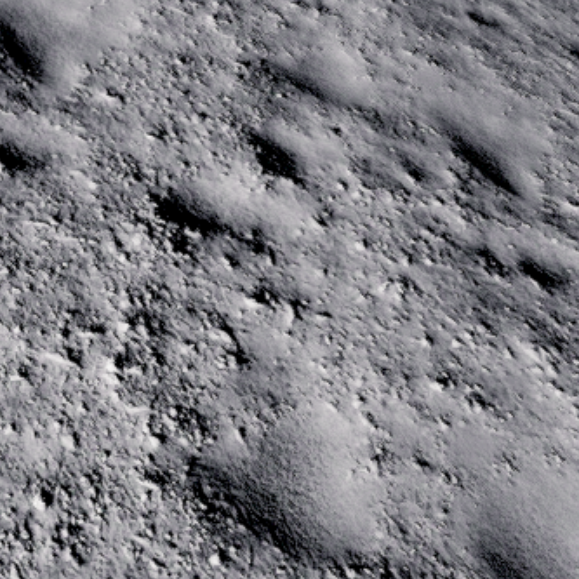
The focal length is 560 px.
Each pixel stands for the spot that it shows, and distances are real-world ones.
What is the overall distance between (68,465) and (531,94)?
6031mm

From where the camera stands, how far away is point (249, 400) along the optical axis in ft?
10.9

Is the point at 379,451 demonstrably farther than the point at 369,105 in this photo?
No

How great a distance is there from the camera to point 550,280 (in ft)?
15.3

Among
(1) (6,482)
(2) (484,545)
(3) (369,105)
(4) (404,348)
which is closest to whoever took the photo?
(1) (6,482)

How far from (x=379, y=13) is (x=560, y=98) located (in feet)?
7.16

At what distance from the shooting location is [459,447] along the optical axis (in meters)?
3.43

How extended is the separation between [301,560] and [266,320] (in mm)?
1557

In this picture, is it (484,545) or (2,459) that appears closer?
(2,459)

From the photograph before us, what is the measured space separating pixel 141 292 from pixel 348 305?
4.68 feet

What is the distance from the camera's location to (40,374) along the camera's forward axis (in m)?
3.12

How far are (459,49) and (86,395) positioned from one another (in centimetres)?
575

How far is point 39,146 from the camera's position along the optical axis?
14.1 ft

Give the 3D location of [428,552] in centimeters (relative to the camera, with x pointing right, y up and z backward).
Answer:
(76, -145, -295)

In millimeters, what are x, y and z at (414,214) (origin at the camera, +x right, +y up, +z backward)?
(990, 562, -4781)

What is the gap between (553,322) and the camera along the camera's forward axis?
4358mm

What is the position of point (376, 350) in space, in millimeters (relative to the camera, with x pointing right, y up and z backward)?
(567, -432, -3772)

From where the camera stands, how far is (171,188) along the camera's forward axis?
4332 millimetres

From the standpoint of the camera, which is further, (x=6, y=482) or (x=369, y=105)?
(x=369, y=105)

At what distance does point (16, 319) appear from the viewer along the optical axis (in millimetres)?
3318

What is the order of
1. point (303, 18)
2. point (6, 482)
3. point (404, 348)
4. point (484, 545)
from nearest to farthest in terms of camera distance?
point (6, 482) → point (484, 545) → point (404, 348) → point (303, 18)

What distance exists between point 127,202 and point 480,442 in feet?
9.66

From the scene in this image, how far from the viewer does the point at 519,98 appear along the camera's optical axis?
643 cm
